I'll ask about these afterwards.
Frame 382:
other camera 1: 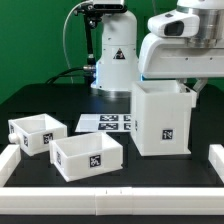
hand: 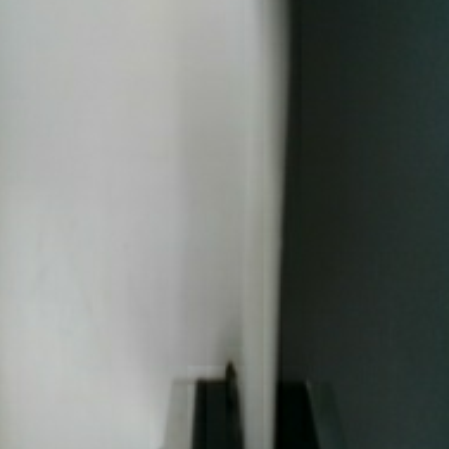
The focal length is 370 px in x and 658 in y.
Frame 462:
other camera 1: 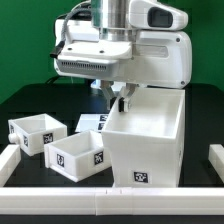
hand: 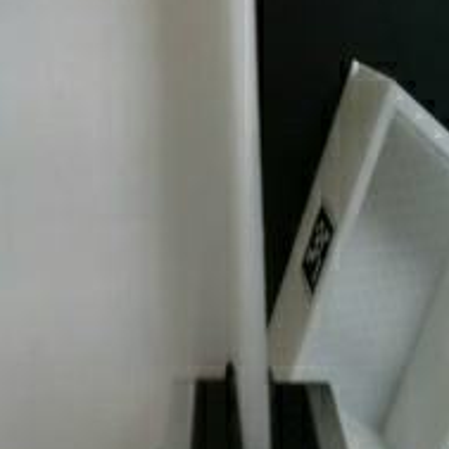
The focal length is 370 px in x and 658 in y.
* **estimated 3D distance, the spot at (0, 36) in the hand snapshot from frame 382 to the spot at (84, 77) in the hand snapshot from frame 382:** 32 millimetres
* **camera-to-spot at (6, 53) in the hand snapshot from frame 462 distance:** 132 millimetres
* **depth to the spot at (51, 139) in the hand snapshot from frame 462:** 135 millimetres
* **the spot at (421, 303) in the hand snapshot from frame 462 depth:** 211 millimetres
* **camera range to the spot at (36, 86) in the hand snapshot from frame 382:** 142 millimetres
